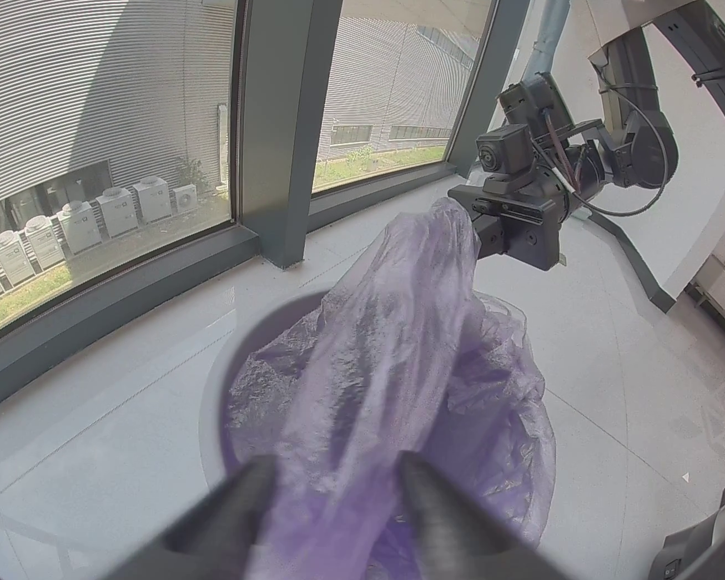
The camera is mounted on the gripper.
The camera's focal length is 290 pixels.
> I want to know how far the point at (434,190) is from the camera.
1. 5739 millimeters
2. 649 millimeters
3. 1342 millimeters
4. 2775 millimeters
3. 1342 millimeters
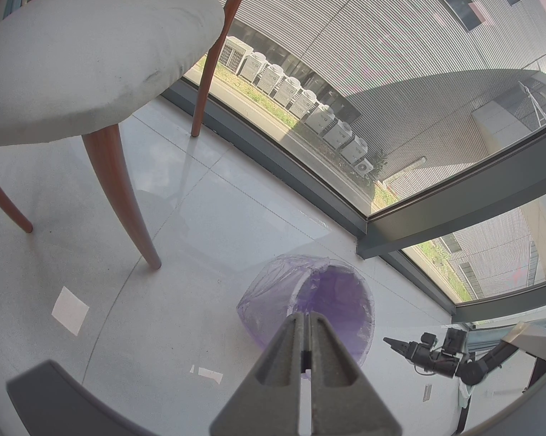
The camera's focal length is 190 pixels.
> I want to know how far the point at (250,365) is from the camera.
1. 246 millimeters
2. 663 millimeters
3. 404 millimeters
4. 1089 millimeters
3. 404 millimeters
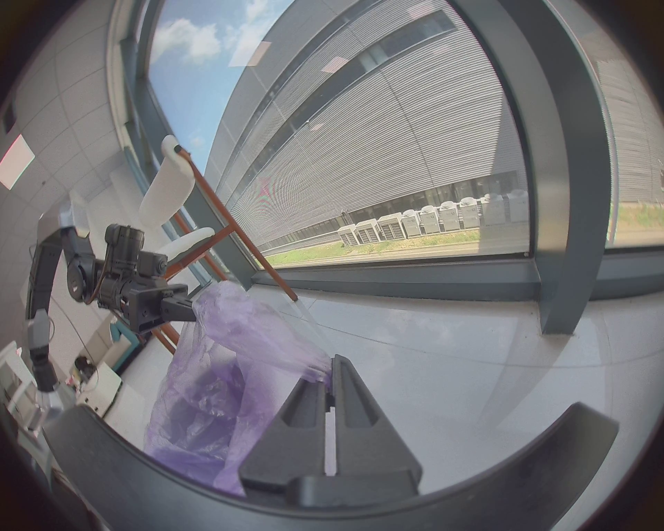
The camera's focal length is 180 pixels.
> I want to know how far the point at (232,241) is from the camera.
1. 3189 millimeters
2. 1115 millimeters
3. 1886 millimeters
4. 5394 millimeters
2. 1115 millimeters
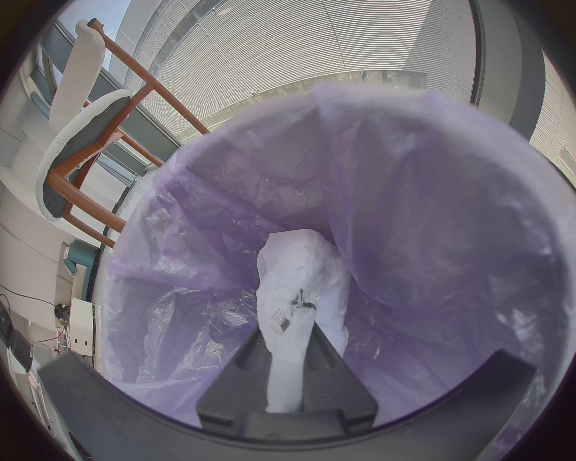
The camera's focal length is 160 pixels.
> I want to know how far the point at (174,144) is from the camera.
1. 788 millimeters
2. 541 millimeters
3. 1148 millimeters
1. 788 millimeters
